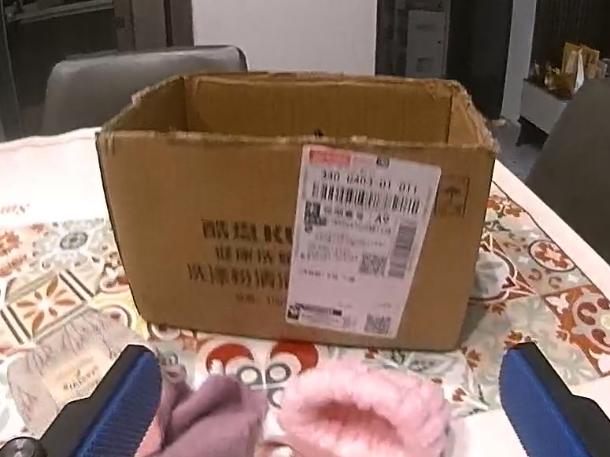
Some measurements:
(1) Measured lengthwise in real life, which is shorter, the open cardboard box at (212, 239) or the white shipping label at (362, 239)?
Solution: the white shipping label
(2) Which side of the white shipping label at (362, 239) is the open cardboard box at (212, 239) on in the image, left or right?
Solution: left
(3) The white shipping label at (362, 239) remains still. In the picture, must the fluffy pink cuff at (370, 421) travel down or up to get to it?
Solution: up
(4) In the picture, would the open cardboard box at (212, 239) be moved right or left to get to the fluffy pink cuff at (370, 421)?
Solution: right
(5) can you tell me if the fluffy pink cuff at (370, 421) is down or up from the open cardboard box at (212, 239) in the picture?
Solution: down
